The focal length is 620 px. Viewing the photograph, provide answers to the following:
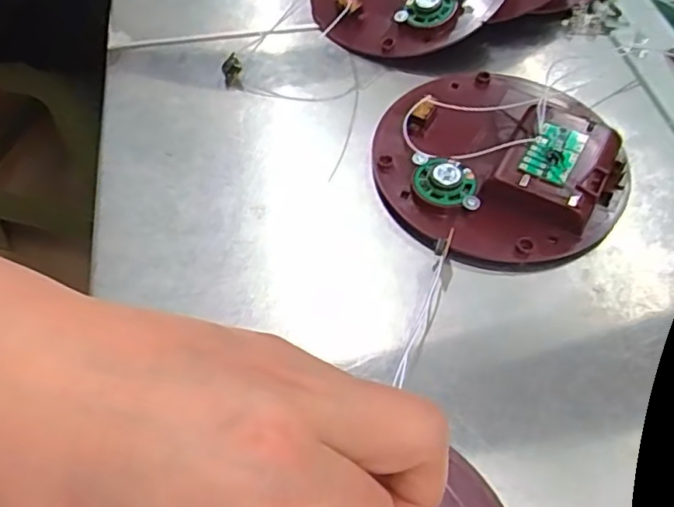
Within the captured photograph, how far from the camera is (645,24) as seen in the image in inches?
14.52

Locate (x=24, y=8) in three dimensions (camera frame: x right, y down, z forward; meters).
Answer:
(-0.357, -0.280, 0.705)

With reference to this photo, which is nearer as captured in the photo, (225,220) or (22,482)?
(22,482)

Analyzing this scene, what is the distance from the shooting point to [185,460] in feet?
0.438

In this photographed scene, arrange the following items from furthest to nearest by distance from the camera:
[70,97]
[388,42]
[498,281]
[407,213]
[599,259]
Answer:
[498,281]
[599,259]
[70,97]
[388,42]
[407,213]

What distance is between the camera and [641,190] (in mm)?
980

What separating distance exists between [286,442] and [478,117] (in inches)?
9.05

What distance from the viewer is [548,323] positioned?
4.202ft

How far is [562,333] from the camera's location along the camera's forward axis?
129.7 cm

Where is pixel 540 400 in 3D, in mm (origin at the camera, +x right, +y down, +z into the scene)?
(435, 312, 1316)

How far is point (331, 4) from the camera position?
37.1cm

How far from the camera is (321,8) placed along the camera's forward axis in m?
0.375

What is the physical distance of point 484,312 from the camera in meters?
1.309

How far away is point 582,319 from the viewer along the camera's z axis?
123.6 cm

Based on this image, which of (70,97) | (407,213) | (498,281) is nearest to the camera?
(407,213)

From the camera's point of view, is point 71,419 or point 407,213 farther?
point 407,213

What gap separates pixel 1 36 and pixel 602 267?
1.005 metres

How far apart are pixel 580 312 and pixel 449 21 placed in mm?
996

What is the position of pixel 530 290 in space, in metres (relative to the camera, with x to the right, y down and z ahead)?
(0.388, 0.074, 1.234)

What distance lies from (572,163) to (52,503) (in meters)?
0.243

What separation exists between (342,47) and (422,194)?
0.128 m

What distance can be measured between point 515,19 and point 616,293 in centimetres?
91.9

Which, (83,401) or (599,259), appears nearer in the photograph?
(83,401)
